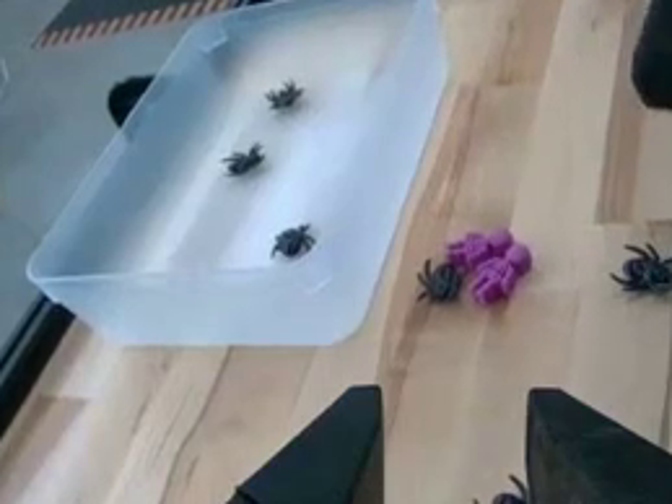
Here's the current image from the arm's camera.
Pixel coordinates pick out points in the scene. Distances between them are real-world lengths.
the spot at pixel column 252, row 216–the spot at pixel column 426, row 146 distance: 4.6 inches
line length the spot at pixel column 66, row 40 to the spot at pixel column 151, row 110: 115.3 inches
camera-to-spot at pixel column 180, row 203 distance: 22.4 inches
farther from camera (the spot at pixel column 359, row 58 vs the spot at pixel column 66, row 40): the spot at pixel column 66, row 40
